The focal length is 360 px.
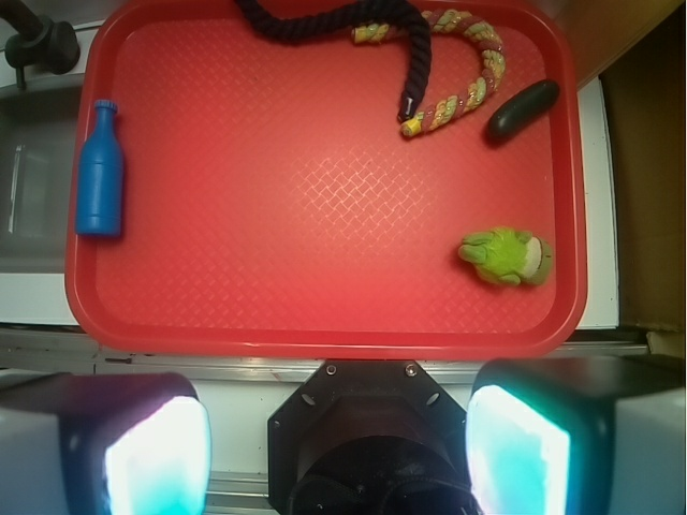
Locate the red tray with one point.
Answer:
[322,279]

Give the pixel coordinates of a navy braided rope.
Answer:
(333,25)

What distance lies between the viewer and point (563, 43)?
0.864 feet

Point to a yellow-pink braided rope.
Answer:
[493,67]

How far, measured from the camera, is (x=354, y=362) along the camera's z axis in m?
0.254

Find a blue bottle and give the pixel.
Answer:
(101, 170)

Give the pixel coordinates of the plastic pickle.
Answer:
[523,112]
